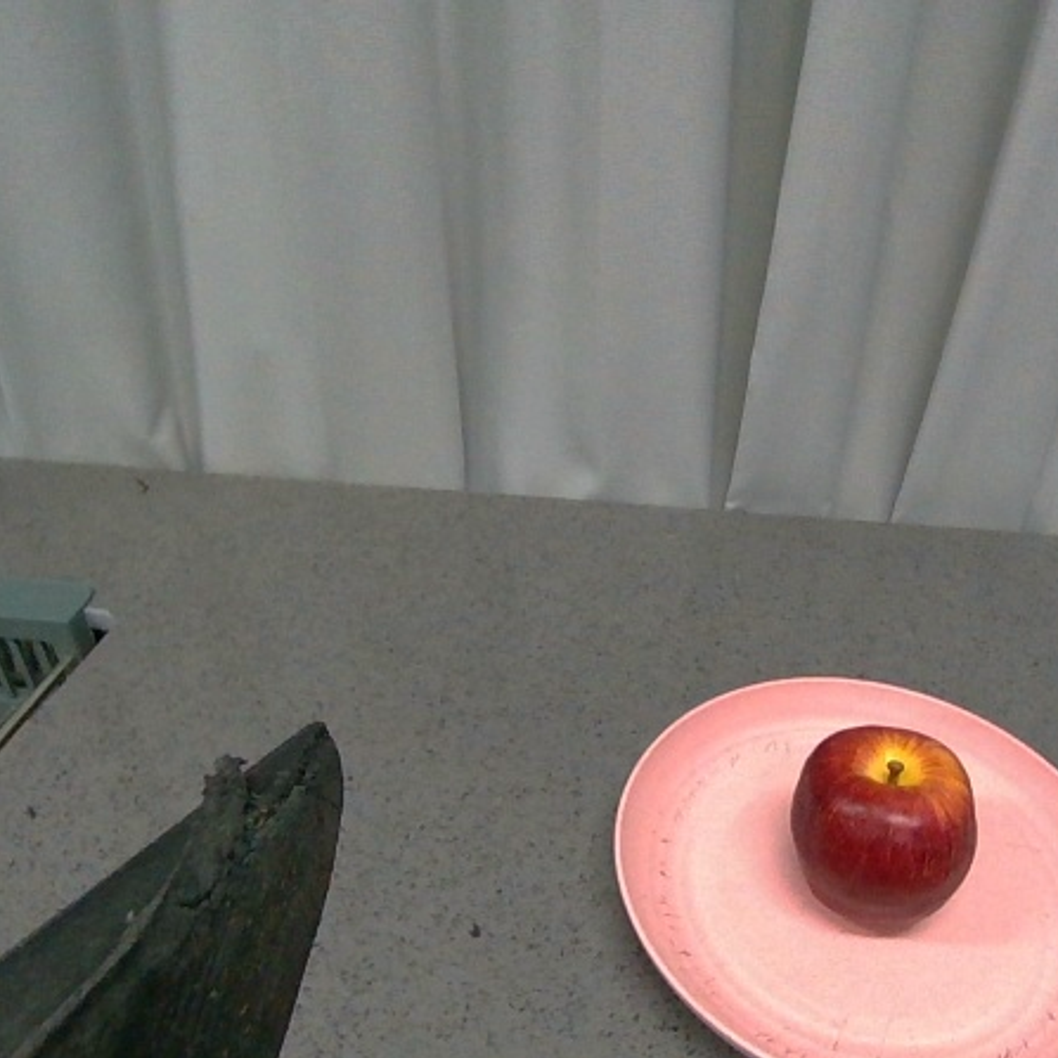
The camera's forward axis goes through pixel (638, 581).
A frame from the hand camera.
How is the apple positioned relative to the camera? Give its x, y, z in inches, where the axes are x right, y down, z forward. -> 3.8, 3.7, 14.7
